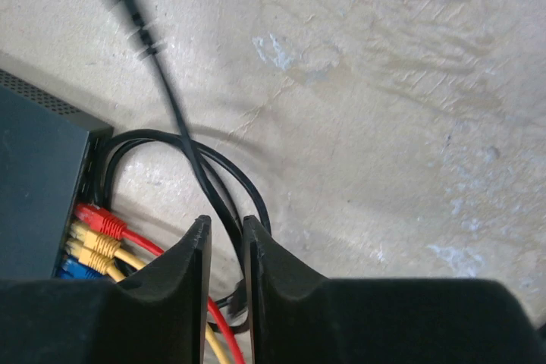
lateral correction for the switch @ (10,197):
left by 144 mm
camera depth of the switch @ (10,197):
217 mm
